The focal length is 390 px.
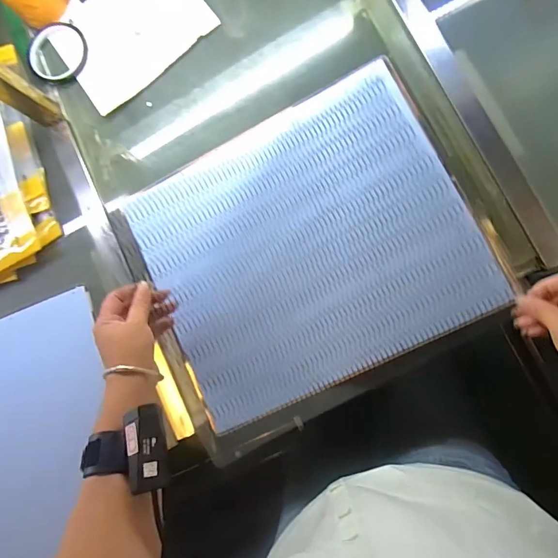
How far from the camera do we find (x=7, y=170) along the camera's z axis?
0.568 m

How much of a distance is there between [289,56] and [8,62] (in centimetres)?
42.4

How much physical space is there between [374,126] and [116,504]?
0.495 m

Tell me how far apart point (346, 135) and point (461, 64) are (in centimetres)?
16.6

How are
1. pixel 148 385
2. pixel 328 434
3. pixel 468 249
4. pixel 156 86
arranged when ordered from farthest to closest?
pixel 328 434, pixel 156 86, pixel 468 249, pixel 148 385

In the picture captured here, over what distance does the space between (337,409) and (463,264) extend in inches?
18.95

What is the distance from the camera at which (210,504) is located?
758 mm

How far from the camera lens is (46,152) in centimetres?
57.3

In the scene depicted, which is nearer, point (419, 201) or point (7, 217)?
point (419, 201)

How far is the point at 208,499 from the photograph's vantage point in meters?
0.759

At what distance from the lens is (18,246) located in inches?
21.56

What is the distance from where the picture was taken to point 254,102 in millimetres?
523

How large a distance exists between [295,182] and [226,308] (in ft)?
0.612

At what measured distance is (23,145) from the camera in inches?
22.54

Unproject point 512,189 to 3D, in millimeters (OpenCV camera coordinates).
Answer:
(276, -106, 459)

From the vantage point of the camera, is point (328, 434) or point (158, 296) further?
point (328, 434)

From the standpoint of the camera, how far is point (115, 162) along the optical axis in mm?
569

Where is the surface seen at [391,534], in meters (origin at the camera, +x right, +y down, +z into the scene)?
(0.076, 0.174, 0.264)

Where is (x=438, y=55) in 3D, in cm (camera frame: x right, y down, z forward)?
(19.8, -27.9, 48.4)

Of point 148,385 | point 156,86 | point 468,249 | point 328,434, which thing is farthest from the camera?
point 328,434

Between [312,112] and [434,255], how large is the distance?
24.0 centimetres

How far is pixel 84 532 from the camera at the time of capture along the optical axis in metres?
0.330

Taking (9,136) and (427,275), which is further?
(9,136)
